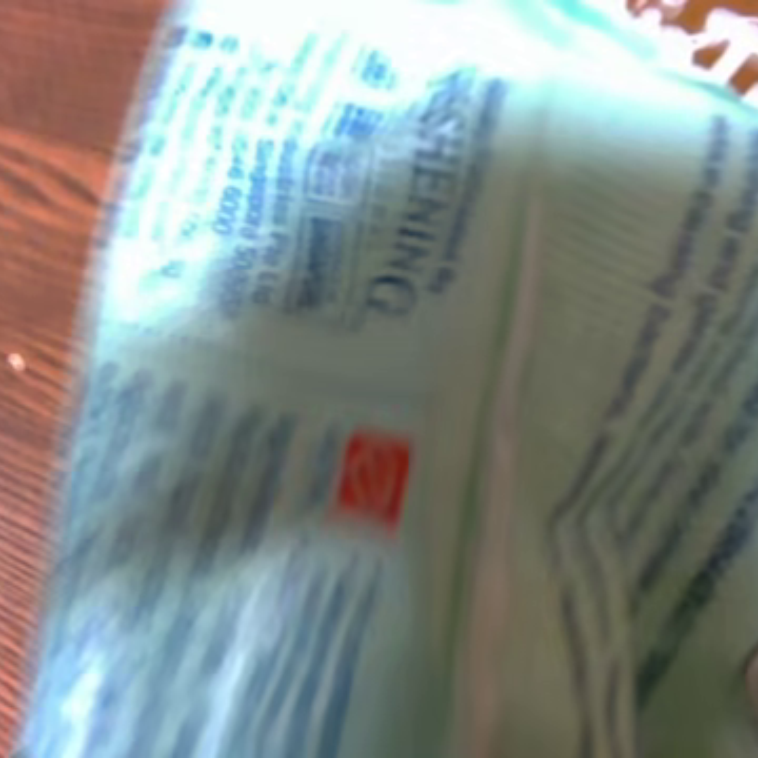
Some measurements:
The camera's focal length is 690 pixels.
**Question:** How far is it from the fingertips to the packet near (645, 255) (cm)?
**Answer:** 9.6cm.

